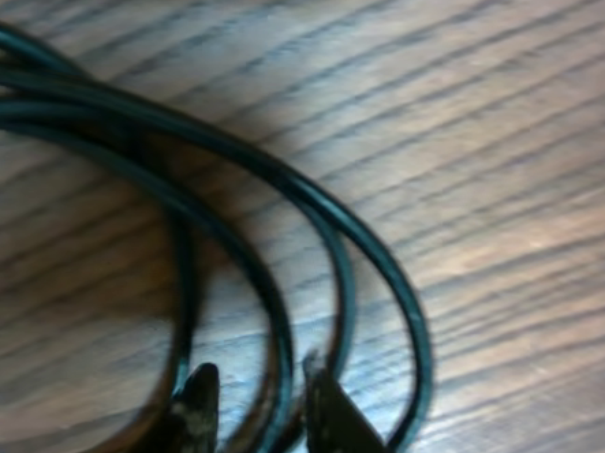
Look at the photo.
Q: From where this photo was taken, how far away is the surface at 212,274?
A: Approximately 105 millimeters.
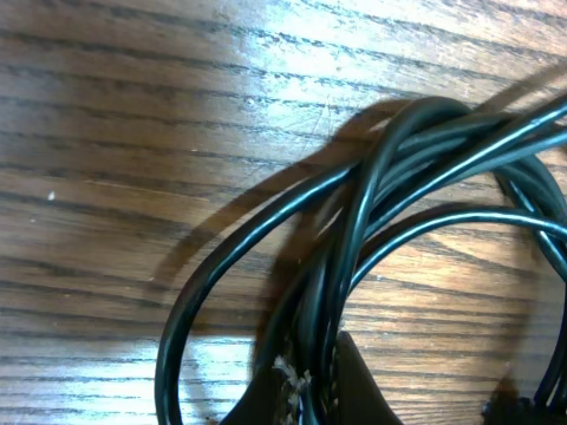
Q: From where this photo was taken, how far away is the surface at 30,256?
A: Approximately 84 millimeters.
